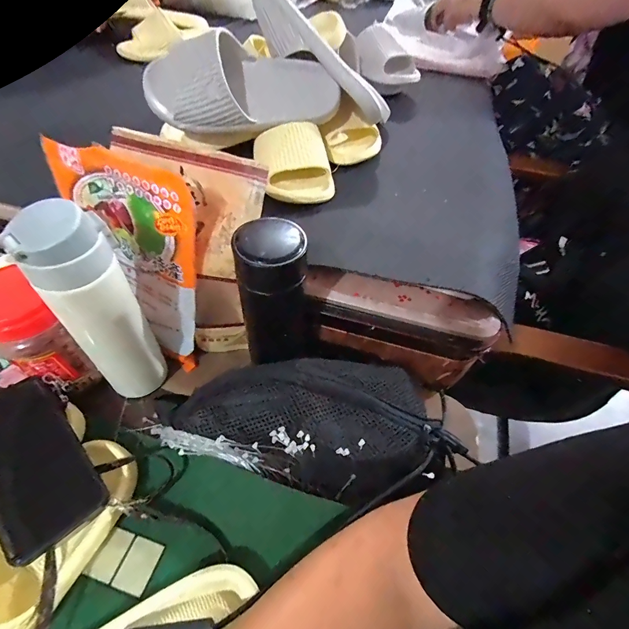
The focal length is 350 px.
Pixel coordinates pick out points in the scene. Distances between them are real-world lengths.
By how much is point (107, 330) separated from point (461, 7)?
100.3 cm

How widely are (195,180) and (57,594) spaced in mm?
373

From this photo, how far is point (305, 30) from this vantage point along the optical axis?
1.470 ft

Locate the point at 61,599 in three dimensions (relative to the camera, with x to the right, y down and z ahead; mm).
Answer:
(-203, 229, 279)

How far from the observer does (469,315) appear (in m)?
0.379

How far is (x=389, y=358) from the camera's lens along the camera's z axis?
430 mm

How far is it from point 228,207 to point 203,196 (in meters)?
0.030

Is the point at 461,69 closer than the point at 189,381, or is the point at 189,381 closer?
the point at 189,381

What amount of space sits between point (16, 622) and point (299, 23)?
2.190 ft

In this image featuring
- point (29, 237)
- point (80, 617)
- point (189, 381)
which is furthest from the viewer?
point (189, 381)

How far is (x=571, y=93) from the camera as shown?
2.589 feet

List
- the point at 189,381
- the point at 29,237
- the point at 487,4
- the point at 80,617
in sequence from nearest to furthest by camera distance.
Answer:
1. the point at 29,237
2. the point at 80,617
3. the point at 189,381
4. the point at 487,4

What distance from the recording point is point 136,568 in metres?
0.312

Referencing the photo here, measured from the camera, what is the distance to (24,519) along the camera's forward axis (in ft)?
0.985

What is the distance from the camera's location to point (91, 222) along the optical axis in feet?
0.894

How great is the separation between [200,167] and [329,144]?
0.889ft

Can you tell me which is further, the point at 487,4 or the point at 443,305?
the point at 487,4

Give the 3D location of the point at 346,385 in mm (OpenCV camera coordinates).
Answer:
(30, 67, 330)

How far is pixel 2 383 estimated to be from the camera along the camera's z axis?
0.397m

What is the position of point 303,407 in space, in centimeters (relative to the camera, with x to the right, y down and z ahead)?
(-1.0, 8.5, 31.7)

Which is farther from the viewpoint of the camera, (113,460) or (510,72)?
(510,72)

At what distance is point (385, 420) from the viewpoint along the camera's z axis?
319 mm

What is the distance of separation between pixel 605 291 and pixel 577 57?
62.2cm
